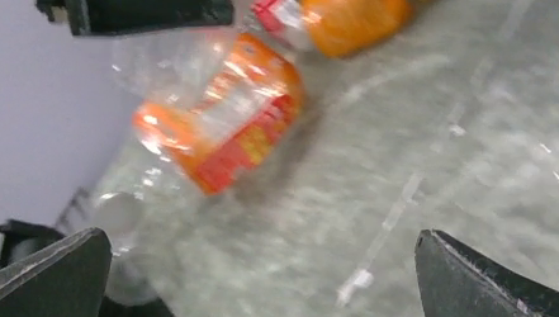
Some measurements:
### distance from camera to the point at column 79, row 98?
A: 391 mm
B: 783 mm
B

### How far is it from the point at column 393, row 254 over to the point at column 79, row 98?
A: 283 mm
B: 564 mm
B

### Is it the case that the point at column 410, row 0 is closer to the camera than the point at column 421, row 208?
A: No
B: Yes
A

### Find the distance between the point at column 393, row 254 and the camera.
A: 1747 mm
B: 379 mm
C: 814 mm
B

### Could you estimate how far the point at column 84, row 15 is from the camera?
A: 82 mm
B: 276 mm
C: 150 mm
B

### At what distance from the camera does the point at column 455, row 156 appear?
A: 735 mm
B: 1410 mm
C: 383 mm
C

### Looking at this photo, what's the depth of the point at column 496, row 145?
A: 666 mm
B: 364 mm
B

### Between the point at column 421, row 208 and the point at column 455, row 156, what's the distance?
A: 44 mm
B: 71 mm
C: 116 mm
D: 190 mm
A

